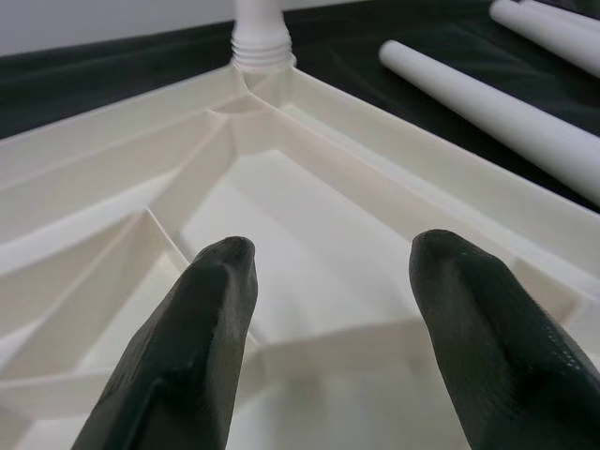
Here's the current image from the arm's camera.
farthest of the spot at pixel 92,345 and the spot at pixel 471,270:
The spot at pixel 92,345.
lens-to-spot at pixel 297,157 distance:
27.2 centimetres.
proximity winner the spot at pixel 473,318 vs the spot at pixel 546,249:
The spot at pixel 473,318.
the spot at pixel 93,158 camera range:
22.2 centimetres.
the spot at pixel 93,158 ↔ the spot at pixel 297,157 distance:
12.9 centimetres.
